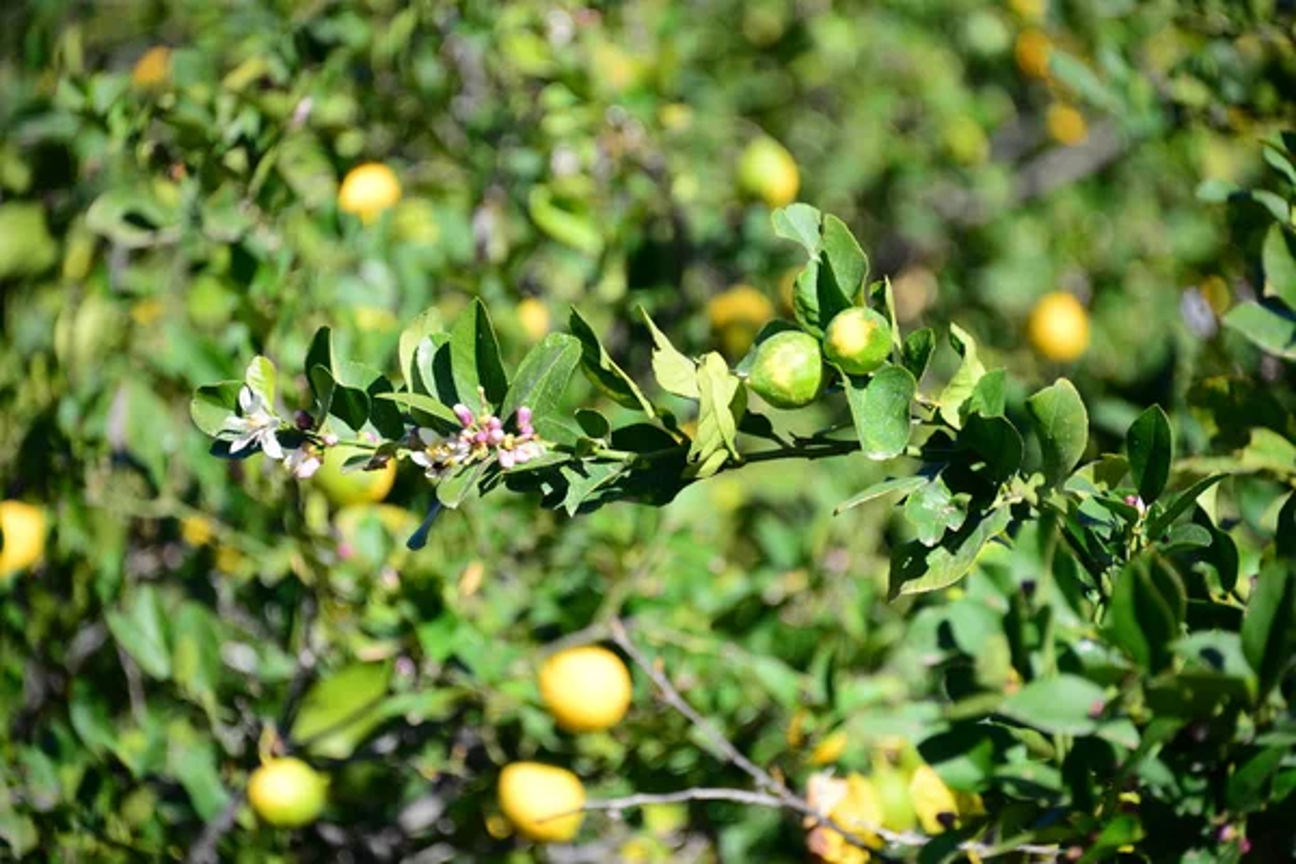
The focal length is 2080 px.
pixel (588,100) depth (centimetres):
187.6
camera-to-yellow lemon at (586,687) distance (centimetres):
151.8
distance from camera to the citrus tree branch at (759,774) (centimetres):
127.3
camera-to-cluster of buds at (478,443) distance (centimetres):
103.3
